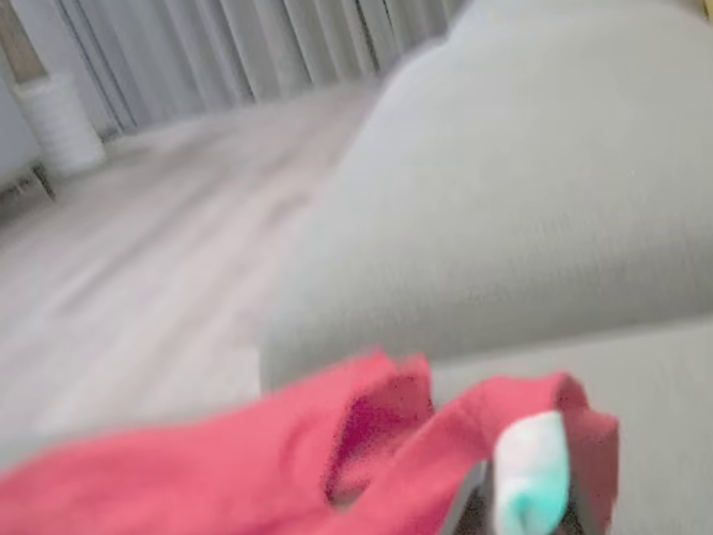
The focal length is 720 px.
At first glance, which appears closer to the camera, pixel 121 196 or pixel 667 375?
pixel 667 375

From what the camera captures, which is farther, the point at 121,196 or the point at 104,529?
the point at 121,196

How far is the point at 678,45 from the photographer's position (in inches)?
34.72

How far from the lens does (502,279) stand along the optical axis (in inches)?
20.38

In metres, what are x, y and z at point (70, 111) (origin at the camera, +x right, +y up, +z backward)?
(-1.109, 0.591, -3.345)

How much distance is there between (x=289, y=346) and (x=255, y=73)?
3438 mm

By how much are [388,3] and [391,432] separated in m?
3.513

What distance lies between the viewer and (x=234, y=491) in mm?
260

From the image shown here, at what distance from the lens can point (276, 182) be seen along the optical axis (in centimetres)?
237.3

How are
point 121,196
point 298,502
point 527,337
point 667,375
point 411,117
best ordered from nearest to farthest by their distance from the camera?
point 298,502
point 667,375
point 527,337
point 411,117
point 121,196

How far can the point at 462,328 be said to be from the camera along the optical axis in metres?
0.517

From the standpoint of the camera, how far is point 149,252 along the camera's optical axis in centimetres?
208.0

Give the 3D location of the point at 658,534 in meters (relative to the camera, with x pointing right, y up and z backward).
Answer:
(0.092, -0.081, -0.201)

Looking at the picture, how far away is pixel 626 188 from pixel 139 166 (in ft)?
9.469

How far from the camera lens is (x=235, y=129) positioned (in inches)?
132.88

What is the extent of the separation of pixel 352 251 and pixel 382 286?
6.2 cm

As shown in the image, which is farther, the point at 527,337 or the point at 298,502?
the point at 527,337

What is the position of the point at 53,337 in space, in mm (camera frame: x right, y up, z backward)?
(-649, -163, -1732)

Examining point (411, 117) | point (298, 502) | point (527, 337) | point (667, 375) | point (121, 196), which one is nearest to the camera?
point (298, 502)

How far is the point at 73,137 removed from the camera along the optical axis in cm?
335.7

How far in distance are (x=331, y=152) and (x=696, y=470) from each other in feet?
7.730

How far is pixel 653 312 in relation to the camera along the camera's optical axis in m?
0.478

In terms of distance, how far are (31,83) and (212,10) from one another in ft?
2.856
